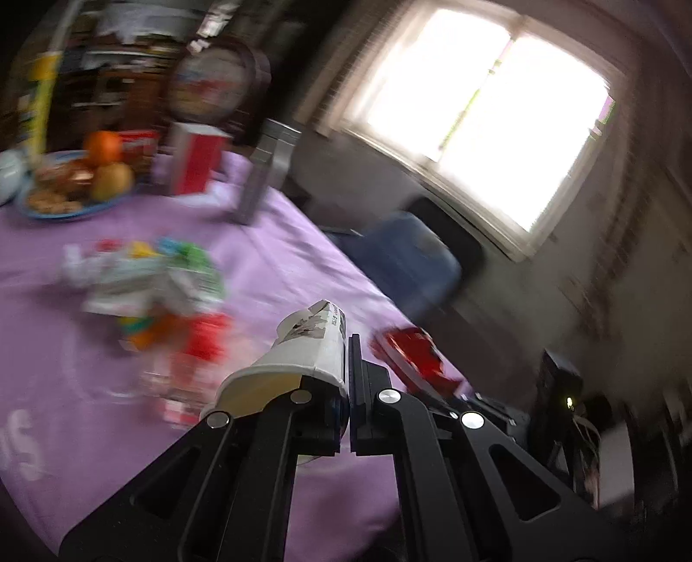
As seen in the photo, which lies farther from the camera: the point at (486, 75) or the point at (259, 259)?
the point at (486, 75)
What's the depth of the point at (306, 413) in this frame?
7 cm
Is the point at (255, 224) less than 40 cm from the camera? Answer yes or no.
no
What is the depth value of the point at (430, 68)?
99 cm
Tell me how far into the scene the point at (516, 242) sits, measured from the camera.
92 cm
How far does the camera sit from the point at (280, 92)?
141 cm
